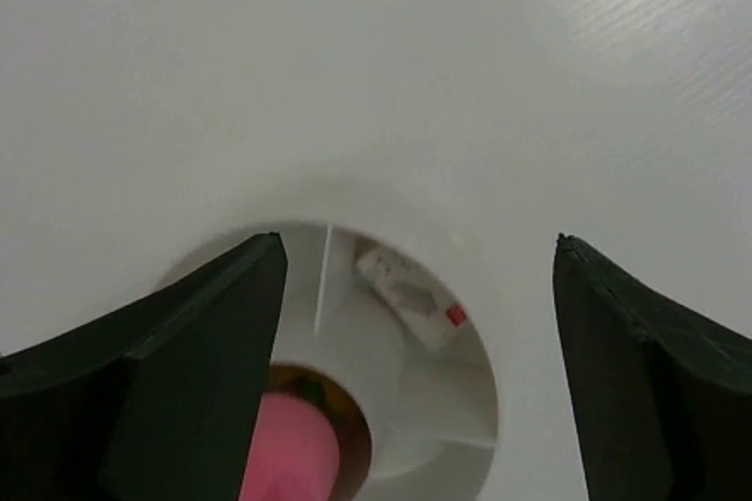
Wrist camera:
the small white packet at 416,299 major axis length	0.052 m.
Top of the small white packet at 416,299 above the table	0.046 m.
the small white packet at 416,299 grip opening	0.023 m.
